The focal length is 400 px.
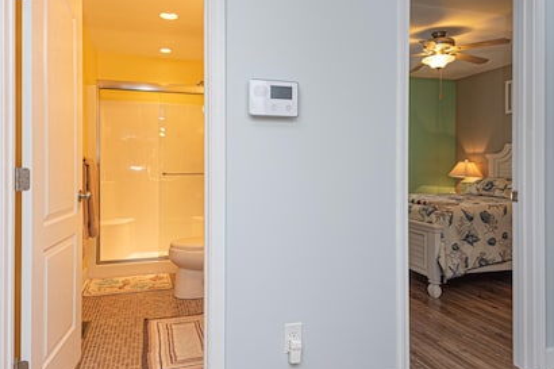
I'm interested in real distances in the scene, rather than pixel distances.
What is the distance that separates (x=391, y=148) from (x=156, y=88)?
3.00 metres

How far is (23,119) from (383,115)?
1.48 m

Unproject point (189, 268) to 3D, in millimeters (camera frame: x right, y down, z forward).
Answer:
(-709, 674, 3250)

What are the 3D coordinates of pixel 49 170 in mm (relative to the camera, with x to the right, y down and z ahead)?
(-954, -58, 1644)

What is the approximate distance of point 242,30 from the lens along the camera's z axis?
61.7 inches

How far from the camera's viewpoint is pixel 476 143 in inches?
244

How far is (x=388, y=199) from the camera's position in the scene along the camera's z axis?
1824 mm

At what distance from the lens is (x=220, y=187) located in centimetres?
156

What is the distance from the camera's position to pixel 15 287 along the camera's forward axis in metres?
1.56

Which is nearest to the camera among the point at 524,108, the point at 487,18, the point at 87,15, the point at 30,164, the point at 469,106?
the point at 30,164

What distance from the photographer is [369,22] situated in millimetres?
1750

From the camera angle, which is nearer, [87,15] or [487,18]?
[87,15]

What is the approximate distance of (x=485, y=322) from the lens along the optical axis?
2912 mm

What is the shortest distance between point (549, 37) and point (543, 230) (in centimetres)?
103

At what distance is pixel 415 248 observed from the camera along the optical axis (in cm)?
366

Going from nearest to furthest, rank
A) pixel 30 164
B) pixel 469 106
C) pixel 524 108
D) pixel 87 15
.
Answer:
1. pixel 30 164
2. pixel 524 108
3. pixel 87 15
4. pixel 469 106

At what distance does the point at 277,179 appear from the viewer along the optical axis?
165 cm

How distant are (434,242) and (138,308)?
8.03ft

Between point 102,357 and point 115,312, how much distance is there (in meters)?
0.74

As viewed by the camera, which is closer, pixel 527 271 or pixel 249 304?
pixel 249 304

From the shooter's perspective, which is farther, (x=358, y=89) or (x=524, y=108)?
(x=524, y=108)

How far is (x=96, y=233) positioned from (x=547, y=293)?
11.0 feet

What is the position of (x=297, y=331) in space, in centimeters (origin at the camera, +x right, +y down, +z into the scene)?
(9, 61, 170)
